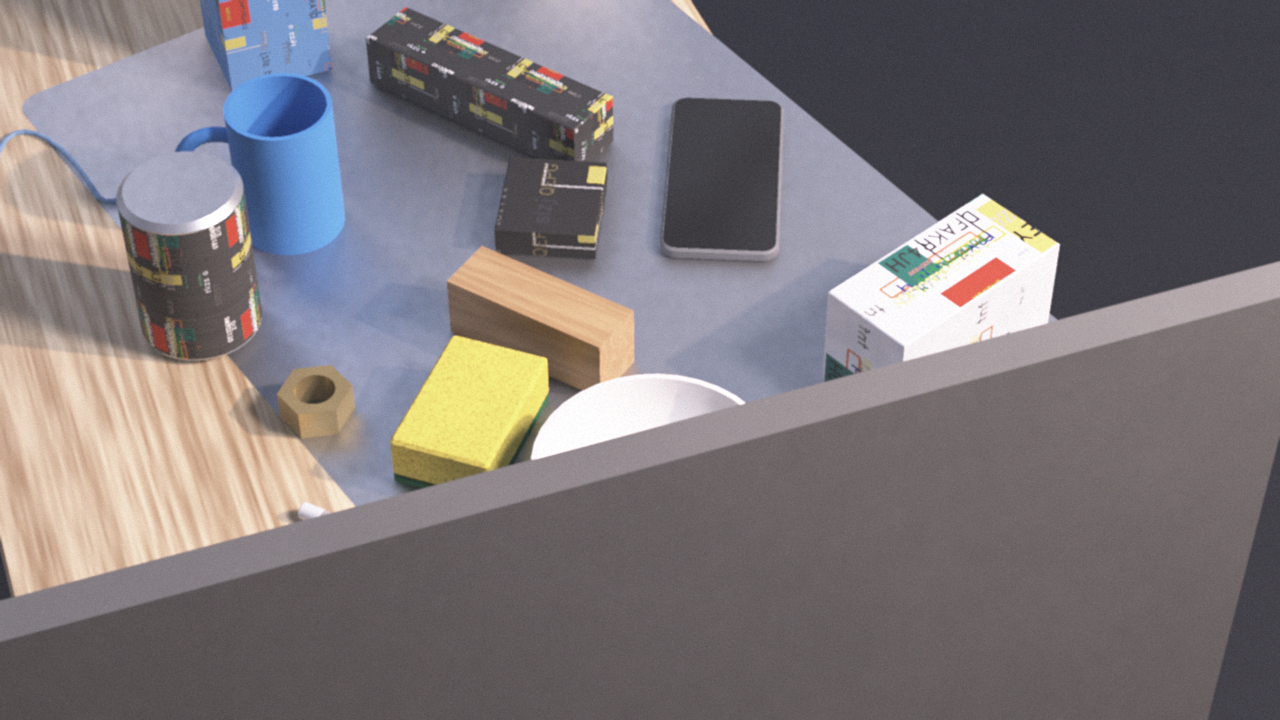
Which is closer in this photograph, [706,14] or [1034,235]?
[1034,235]

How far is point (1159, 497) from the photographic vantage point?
1.121 metres

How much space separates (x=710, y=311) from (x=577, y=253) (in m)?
0.097

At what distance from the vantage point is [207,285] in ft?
4.791

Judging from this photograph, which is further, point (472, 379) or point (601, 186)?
point (601, 186)

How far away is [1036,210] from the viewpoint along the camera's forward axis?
2.583 metres

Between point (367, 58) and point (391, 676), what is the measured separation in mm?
787

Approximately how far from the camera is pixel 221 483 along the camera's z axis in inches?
56.39

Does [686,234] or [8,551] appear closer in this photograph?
[8,551]

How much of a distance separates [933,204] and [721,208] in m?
1.033

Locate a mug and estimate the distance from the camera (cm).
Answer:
(285, 166), 152.3 cm

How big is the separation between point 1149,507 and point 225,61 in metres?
0.804

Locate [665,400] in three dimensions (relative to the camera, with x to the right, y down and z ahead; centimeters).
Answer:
(1.5, 2.3, 142.8)

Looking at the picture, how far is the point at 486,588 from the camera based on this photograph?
999 millimetres

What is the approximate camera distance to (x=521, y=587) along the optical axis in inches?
39.60

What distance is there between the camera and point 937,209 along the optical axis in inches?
101.75

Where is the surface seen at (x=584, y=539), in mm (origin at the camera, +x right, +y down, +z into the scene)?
(-22, 73, 1000)

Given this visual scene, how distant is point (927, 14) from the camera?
2828 millimetres
